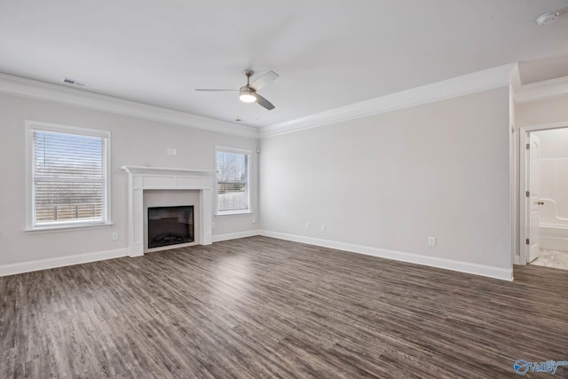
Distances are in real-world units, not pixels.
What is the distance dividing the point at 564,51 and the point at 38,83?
689cm

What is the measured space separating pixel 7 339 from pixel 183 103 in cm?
393

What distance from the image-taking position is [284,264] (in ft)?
13.8

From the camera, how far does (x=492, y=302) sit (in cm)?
280

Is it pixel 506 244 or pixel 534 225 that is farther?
pixel 534 225

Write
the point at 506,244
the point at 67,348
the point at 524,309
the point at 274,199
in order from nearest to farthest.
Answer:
the point at 67,348 → the point at 524,309 → the point at 506,244 → the point at 274,199

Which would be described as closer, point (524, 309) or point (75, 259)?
point (524, 309)

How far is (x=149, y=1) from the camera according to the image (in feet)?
7.33

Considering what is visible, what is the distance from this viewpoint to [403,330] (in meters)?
2.26

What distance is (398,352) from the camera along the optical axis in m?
1.95

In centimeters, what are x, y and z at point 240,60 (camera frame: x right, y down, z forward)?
(-53, -159, 327)

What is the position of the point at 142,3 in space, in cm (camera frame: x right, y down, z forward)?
(-122, -159, 227)

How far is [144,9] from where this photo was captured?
2.34 metres

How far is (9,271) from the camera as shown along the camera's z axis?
371cm

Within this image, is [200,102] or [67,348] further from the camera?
[200,102]

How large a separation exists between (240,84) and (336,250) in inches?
136

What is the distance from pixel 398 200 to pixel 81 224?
5.25 metres

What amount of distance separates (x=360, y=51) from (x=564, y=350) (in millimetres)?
3233

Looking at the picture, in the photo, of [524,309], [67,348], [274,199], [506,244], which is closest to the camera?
[67,348]

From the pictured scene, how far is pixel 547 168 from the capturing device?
5520 mm

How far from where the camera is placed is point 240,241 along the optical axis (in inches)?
237

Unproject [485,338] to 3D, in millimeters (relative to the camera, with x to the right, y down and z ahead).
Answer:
(1623, 1204, 2131)

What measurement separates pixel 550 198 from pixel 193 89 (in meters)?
7.31
